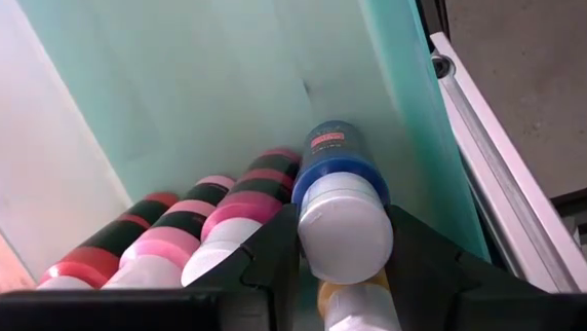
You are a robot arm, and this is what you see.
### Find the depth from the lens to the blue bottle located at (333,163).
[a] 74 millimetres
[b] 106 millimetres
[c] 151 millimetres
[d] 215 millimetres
b

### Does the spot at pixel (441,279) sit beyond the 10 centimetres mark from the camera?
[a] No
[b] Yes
a

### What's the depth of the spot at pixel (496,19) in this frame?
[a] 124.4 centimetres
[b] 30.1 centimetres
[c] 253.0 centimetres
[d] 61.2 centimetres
d

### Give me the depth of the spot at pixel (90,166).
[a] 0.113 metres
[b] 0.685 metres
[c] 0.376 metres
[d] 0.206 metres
d

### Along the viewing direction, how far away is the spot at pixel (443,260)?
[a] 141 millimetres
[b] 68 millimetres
b

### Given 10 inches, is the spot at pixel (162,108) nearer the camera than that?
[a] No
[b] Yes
b

